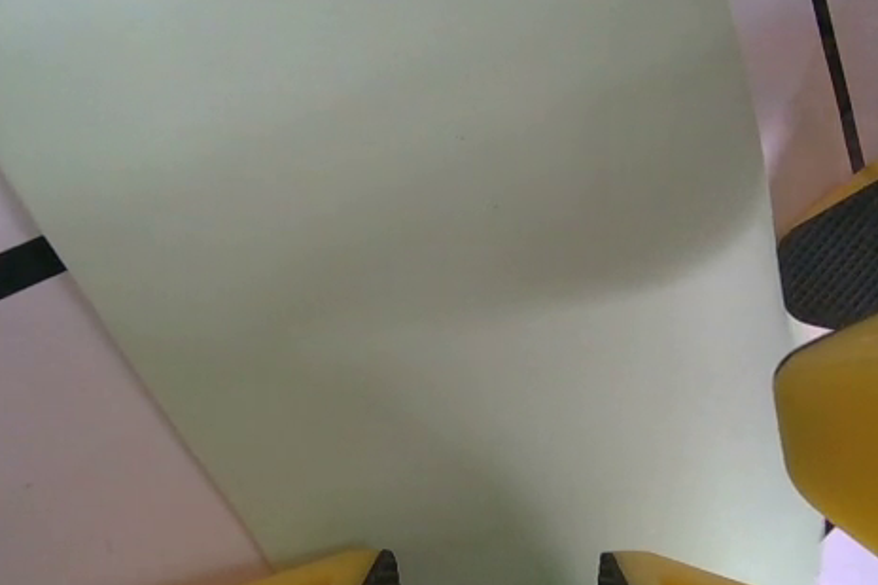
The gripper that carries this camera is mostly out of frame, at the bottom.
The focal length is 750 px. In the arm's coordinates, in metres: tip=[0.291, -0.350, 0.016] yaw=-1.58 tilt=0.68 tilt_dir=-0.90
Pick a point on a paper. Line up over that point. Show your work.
Paper: pixel (381, 137)
Spot straight below the gripper: (464, 563)
Error right in the image ≈ -0.013 m
Error up in the image ≈ 0.055 m
Image right, in the arm's axes = (cos(yaw), sin(yaw)) = (cos(-1.58), sin(-1.58)) = (-0.009, -1.000)
Image up, in the arm's axes = (-sin(yaw), cos(yaw)) = (1.000, -0.009)
Move = error right * image right + error up * image up = -0.013 * (-0.009, -1.000) + 0.055 * (1.000, -0.009) = (0.055, 0.013) m
Goal = tip + move = (0.291, -0.350) + (0.055, 0.013) = (0.346, -0.337) m
Length of the move = sqrt(0.055^2 + 0.013^2) = 0.057 m
Already lined up (within 0.02 m)? 0.057 >= 0.02, so no
